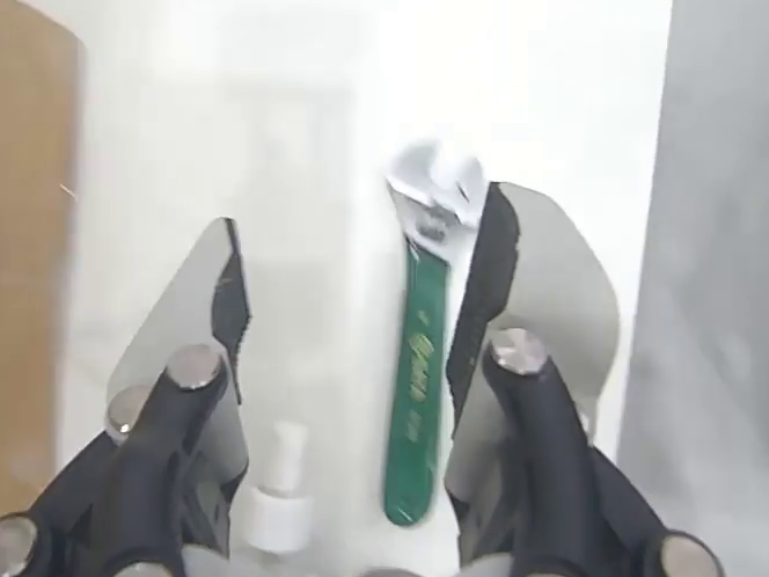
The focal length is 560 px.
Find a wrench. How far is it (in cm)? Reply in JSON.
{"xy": [439, 190], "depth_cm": 21.8}
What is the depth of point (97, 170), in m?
0.266
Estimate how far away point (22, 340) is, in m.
0.244
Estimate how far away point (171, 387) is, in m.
0.085
